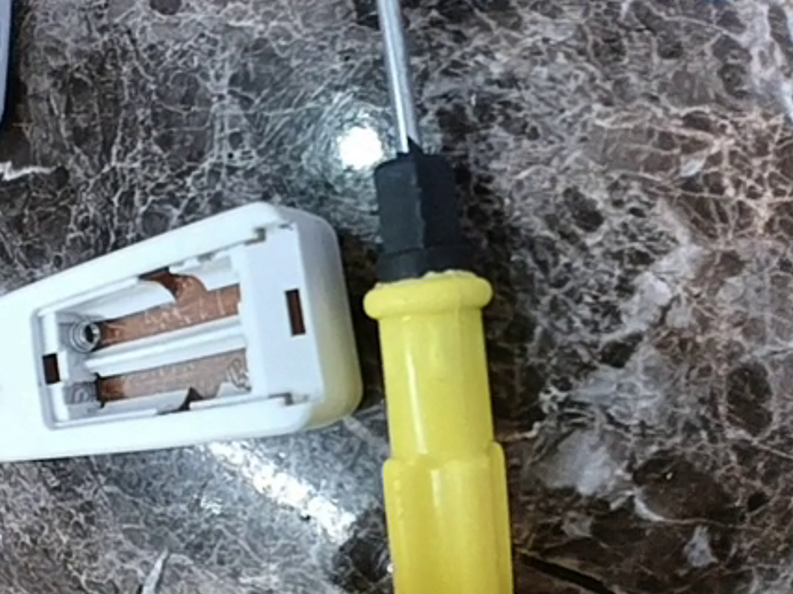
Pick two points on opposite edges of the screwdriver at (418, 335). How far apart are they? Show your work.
Physical span ≈ 1.5 cm
Opposite edges: (381, 338), (483, 330)
Span in pixels = √((483 − 381)² + (338 − 330)²) = 102 px
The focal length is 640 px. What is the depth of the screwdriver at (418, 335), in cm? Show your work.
Distance = focal length × physical span ÷ span in pixels = 640 × 1.5 ÷ 102 = 9.4 cm
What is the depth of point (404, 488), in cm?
8.9
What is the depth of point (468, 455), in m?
0.087
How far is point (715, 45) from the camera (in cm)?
8.6
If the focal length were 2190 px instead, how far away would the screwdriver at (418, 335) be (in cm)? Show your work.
Distance = focal length × physical span ÷ span in pixels = 2190 × 1.5 ÷ 102 = 32.2 cm
